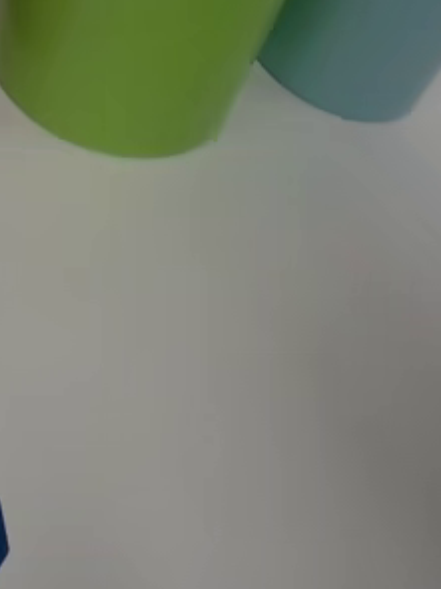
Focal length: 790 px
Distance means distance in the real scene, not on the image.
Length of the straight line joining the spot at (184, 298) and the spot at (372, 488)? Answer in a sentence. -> Taking depth into account, the spot at (184, 298) and the spot at (372, 488) are 14.0 centimetres apart.
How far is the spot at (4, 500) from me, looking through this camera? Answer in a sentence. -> The camera's distance to the spot at (4, 500) comes out to 33.7 centimetres.
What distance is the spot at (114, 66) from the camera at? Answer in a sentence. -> The distance from the camera to the spot at (114, 66) is 41.4 centimetres.
